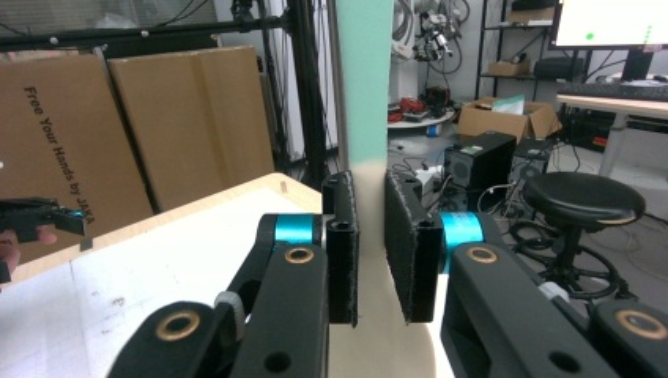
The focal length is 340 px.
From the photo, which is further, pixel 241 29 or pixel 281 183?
pixel 241 29

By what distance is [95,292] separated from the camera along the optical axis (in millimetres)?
508

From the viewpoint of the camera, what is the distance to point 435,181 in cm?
212.8

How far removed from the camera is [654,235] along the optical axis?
5.368 ft

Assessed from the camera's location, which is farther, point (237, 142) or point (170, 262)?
point (237, 142)

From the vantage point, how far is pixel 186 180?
1978mm

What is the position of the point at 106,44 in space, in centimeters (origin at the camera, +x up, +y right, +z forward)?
(52.7, -83.2, 124.4)

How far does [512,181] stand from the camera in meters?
1.714

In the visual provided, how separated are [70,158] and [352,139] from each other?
2029 millimetres

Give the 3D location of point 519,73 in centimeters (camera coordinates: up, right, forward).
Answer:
(99.5, 159.9, 293.3)

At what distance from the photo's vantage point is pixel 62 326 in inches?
17.75

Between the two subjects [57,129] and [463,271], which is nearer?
[463,271]

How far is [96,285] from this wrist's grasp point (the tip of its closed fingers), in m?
0.573

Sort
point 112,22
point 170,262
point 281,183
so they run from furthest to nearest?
point 112,22, point 281,183, point 170,262

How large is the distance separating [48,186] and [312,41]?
1.438 meters

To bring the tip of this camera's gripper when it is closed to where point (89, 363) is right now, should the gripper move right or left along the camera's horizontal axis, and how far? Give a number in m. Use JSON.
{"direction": "left", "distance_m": 0.293}

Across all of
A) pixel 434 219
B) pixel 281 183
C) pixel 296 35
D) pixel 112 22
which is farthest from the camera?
pixel 112 22

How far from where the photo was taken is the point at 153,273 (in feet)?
1.763

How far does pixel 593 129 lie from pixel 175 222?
3047 millimetres

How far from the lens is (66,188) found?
168.2 centimetres

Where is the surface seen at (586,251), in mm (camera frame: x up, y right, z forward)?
(-239, 968, 1297)

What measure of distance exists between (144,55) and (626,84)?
2183mm

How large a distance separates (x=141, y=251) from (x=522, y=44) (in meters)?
3.427

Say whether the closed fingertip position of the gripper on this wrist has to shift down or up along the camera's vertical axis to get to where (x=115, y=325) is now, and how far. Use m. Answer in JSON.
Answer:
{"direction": "down", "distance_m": 0.172}

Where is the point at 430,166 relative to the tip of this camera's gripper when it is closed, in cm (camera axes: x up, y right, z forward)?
(16.8, 69.2, 235.2)

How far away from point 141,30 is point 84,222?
1179 mm

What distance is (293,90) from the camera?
1.651 metres
